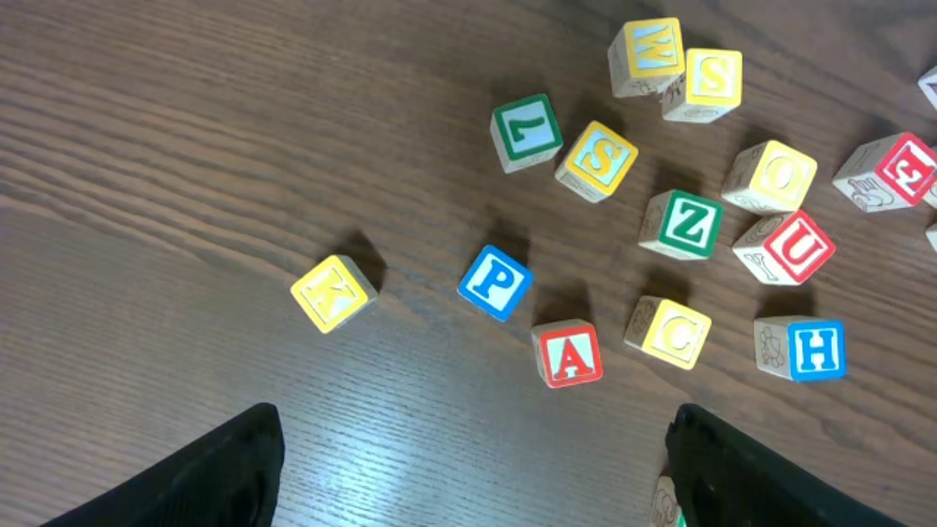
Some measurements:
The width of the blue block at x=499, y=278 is 2.9 cm.
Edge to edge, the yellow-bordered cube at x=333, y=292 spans 3.4 cm.
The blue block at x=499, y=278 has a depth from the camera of 24.6 cm.
